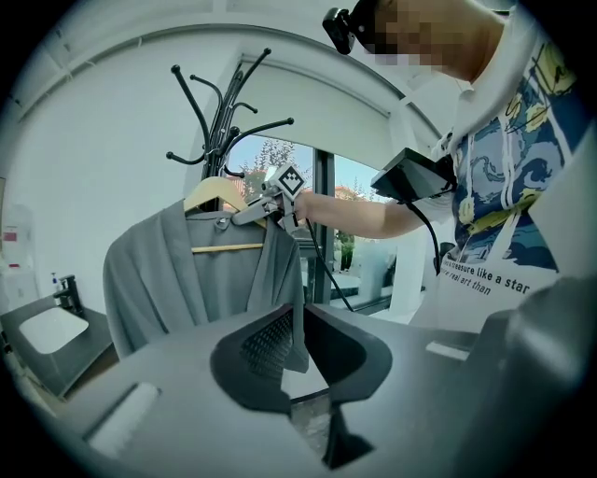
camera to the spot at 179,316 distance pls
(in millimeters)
204 millimeters.
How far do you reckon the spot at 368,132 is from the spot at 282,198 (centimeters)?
126.1 centimeters.
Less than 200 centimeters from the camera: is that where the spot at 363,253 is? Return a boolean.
True
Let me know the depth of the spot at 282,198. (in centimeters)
31.5 centimeters.
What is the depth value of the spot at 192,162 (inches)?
11.5 inches.
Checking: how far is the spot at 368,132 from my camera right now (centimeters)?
99.4 centimeters.
